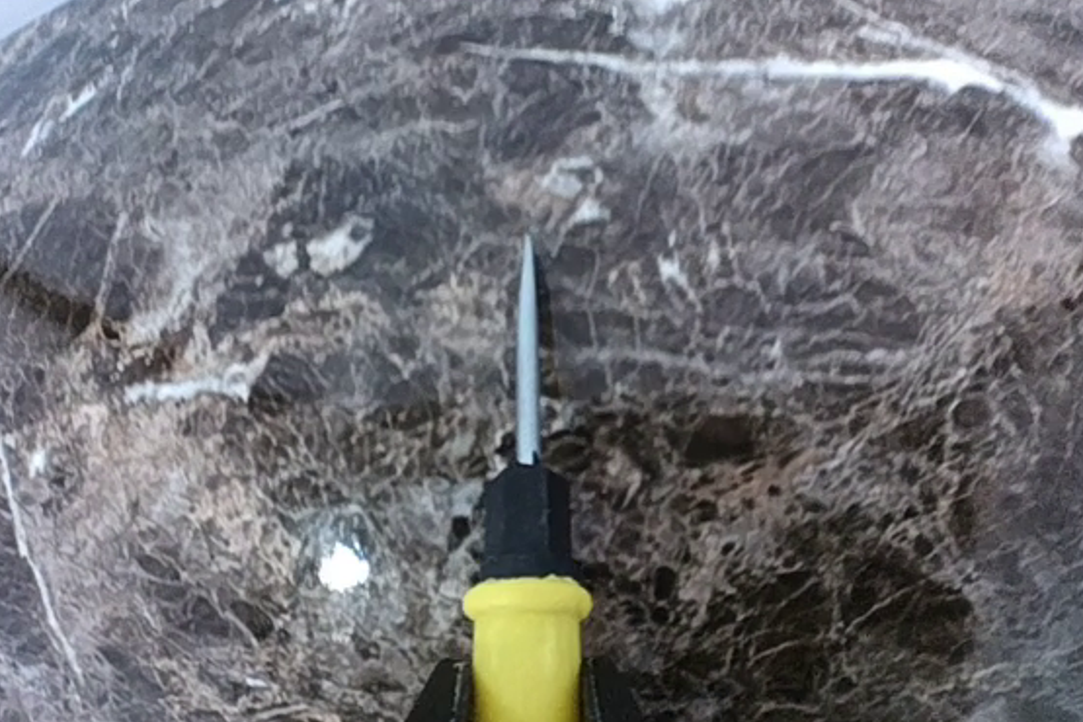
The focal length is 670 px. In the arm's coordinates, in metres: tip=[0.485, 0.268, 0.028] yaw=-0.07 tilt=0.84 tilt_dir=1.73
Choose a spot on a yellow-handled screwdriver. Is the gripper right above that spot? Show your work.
Yellow-handled screwdriver: at (525, 629)
Going straight down, the gripper lands at: (526, 686)
Gap right in the picture ≈ 0.003 m
Gap up in the picture ≈ 0.010 m
Picture right, in the arm's axes = (cos(yaw), sin(yaw)) = (cos(-0.07), sin(-0.07)) = (0.998, -0.070)
Picture up, in the arm's axes = (-sin(yaw), cos(yaw)) = (0.070, 0.998)
Move = gap right × picture right + gap up × picture up = 0.003 × (0.998, -0.070) + 0.010 × (0.070, 0.998) = (0.004, 0.010) m
Target = tip + move = (0.485, 0.268) + (0.004, 0.010) = (0.489, 0.278) m
Distance to move = √(0.004² + 0.010²) = 0.011 m
Lined up (within 0.02 m)? 0.011 < 0.02, so yes
